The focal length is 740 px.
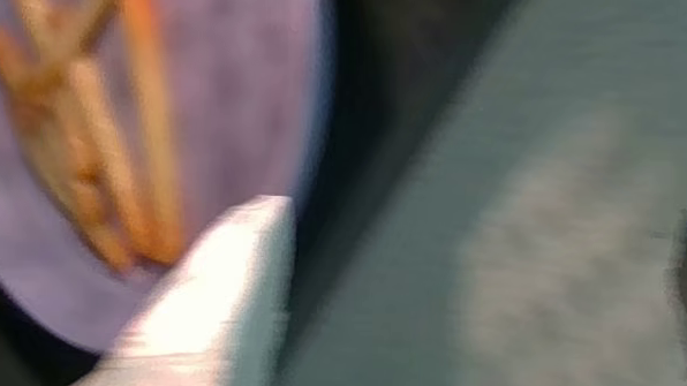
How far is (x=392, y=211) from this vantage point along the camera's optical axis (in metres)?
0.266

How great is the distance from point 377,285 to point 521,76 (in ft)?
0.306

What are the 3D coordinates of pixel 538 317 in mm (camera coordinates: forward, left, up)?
(239, -65, -41)

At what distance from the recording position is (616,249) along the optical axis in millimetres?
221

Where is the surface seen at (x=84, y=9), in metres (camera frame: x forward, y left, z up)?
(0.258, 0.083, 0.059)

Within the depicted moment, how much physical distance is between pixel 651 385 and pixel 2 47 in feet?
0.825

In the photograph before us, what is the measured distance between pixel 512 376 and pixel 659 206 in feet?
0.254

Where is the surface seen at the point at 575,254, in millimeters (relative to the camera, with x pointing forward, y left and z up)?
(229, -74, -19)

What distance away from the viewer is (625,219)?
0.717 ft

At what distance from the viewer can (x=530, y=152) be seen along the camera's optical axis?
233mm

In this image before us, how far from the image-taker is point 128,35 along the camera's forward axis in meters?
0.250

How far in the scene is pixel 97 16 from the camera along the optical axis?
25.4 cm

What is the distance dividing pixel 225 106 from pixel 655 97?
0.128 meters

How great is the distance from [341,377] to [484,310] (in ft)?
0.236

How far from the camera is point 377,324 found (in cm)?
27.7

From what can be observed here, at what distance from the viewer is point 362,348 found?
28.3cm

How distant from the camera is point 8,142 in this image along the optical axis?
28.7cm

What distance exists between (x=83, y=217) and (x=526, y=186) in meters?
0.151
